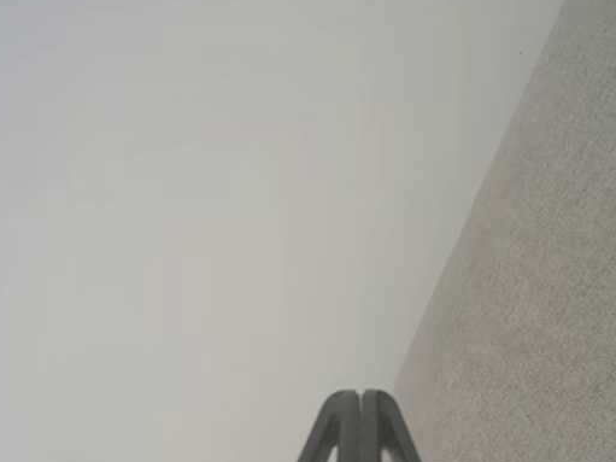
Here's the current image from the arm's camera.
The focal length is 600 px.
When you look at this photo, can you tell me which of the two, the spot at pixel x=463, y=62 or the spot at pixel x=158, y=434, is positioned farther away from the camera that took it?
The spot at pixel x=158, y=434 is the farther one.

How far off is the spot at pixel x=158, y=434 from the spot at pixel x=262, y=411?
Around 12.0 centimeters, point to point.

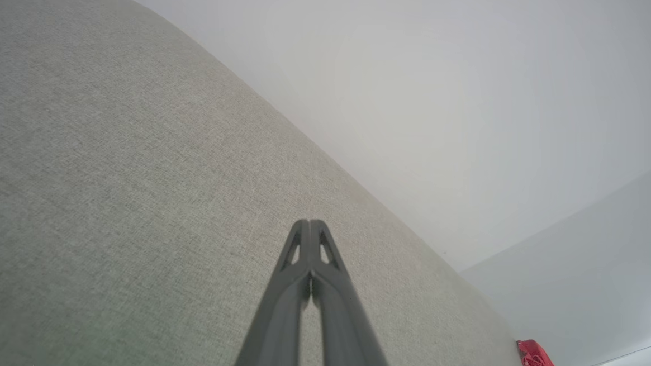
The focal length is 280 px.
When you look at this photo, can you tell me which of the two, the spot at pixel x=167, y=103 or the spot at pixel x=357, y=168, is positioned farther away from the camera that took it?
The spot at pixel x=357, y=168 is the farther one.

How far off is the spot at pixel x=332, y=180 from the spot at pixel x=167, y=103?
Around 22.3 centimeters, point to point.

